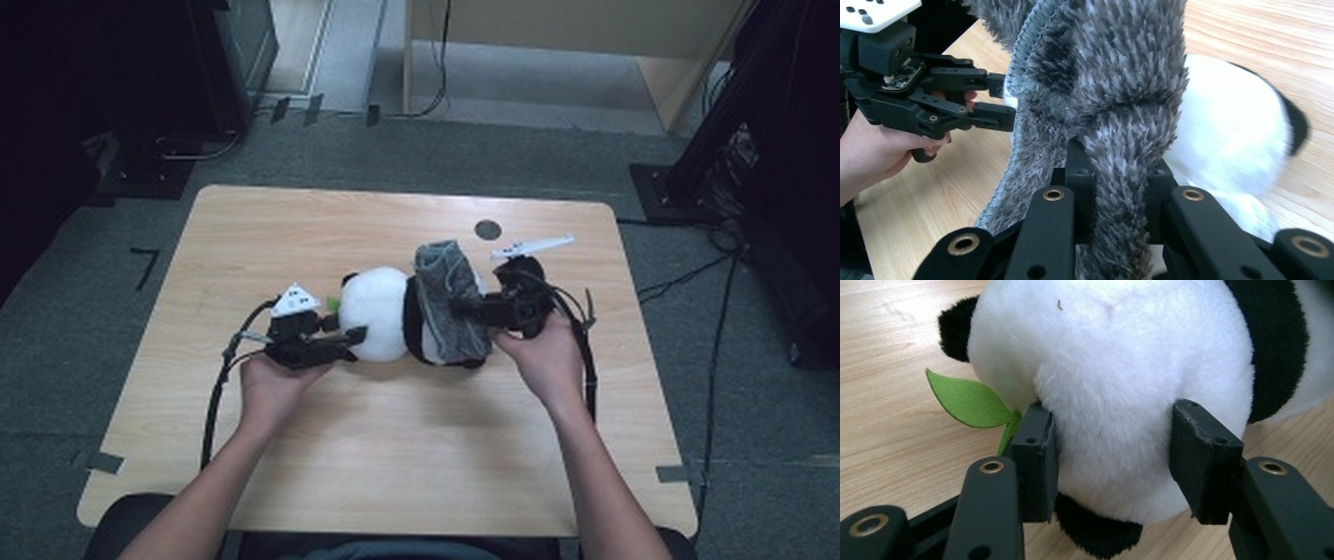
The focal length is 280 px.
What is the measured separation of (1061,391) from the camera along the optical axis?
0.086 m

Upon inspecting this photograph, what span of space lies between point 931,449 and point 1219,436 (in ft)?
0.470

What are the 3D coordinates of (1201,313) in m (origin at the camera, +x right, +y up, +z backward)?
(0.037, 0.034, -0.091)

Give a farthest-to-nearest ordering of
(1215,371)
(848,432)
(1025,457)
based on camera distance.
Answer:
(848,432)
(1215,371)
(1025,457)

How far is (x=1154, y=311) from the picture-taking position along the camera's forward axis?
0.285ft

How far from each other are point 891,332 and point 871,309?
30 mm

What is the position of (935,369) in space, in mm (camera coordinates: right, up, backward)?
(-101, 33, -185)

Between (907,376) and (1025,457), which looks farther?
(907,376)

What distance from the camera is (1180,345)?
3.50 inches

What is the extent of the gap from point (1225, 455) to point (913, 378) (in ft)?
0.598

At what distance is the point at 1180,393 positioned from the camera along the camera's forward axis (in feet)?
0.299

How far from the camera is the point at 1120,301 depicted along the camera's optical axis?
86mm

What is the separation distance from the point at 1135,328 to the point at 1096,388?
0.072 feet

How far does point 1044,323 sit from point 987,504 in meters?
0.055

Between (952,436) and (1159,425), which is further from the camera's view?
(952,436)

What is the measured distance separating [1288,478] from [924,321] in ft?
0.785

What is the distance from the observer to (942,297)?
0.232 m

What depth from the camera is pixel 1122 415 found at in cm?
8.5

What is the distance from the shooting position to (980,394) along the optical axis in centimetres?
11.8

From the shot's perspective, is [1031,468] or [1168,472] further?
[1168,472]

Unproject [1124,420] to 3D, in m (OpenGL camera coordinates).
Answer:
(0.011, 0.000, -0.086)

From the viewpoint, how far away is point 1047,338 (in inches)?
3.39

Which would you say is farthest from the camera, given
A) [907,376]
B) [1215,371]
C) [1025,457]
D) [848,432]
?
[907,376]
